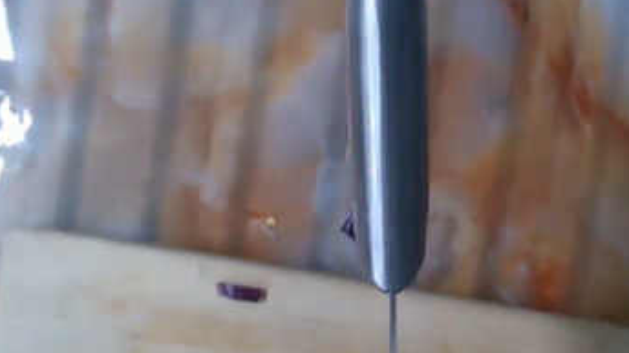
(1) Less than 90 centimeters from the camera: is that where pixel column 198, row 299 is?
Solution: Yes.
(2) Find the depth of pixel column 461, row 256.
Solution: 38.2 centimeters.
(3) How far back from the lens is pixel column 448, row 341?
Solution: 36.5 centimeters.
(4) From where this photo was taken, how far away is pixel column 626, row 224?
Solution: 37.2 centimeters.
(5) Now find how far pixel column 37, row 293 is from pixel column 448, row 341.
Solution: 18.8 centimeters.
